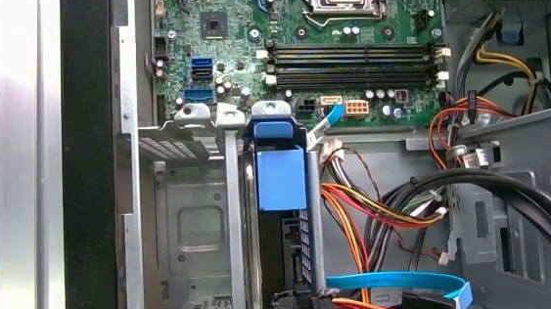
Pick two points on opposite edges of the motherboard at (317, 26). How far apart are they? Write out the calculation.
True span: about 24.9 cm
Endpoints: (154, 26), (441, 26)
Span in the image = 441 - 154 = 287 px
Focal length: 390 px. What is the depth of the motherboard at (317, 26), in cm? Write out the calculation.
Depth = focal length * true span / span in the image = 390 * 24.9 / 287 = 33.8 cm
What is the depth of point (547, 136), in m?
0.233
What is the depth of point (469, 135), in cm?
30.2
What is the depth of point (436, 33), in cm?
33.9
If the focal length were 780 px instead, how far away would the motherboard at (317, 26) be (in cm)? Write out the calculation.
Depth = focal length * true span / span in the image = 780 * 24.9 / 287 = 67.7 cm
